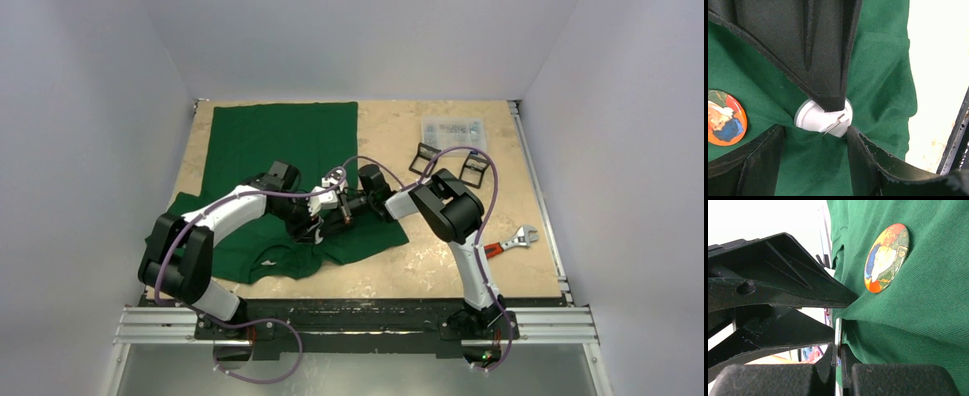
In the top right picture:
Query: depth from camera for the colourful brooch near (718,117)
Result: 152 mm
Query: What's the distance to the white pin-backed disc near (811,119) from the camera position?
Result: 139 mm
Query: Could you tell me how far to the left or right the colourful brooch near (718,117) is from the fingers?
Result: left 72 mm
